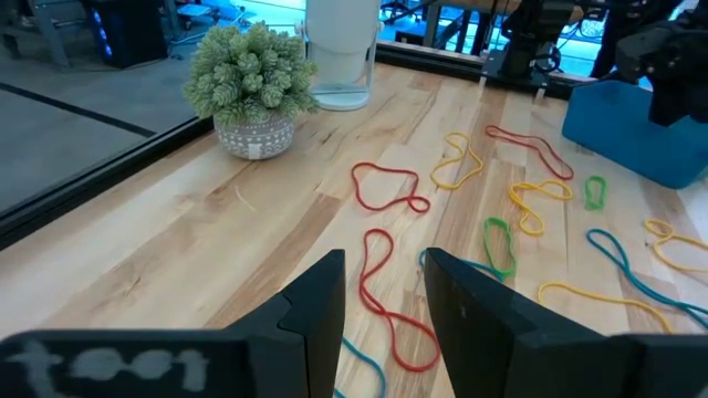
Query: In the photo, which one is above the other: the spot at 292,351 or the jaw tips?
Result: the jaw tips
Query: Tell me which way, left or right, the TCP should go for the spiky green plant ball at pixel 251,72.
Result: left
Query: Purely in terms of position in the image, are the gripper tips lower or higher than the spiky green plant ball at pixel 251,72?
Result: lower
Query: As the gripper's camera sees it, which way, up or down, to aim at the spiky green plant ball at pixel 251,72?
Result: up
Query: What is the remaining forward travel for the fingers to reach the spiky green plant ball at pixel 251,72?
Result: ~0.278 metres
